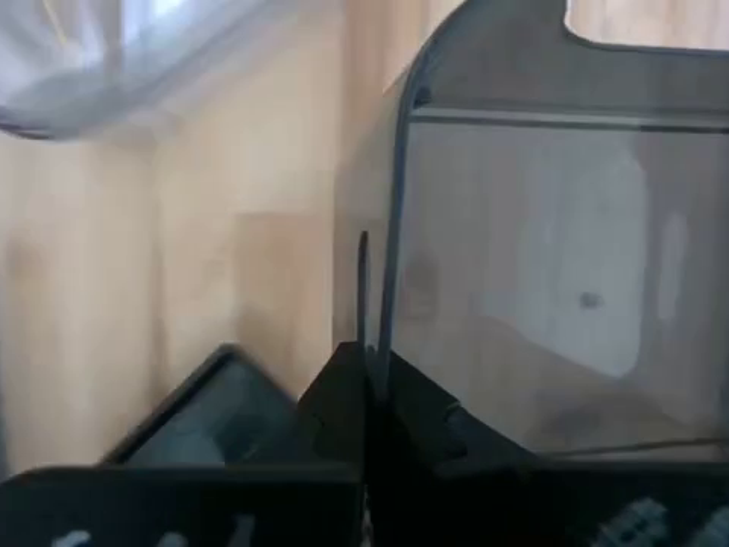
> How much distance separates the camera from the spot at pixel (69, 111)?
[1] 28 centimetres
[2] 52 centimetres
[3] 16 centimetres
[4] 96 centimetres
[1]
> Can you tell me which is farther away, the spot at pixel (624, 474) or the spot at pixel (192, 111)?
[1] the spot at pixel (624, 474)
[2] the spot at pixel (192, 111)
[2]
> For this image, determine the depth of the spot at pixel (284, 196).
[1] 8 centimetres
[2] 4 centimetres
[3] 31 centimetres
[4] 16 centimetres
[3]
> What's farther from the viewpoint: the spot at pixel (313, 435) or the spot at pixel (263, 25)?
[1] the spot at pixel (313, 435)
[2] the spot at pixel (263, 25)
[2]
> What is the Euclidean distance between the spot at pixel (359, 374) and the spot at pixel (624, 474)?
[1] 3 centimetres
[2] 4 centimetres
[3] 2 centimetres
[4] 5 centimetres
[4]
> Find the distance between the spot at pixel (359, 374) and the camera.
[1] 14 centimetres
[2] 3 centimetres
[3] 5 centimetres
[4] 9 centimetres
[4]
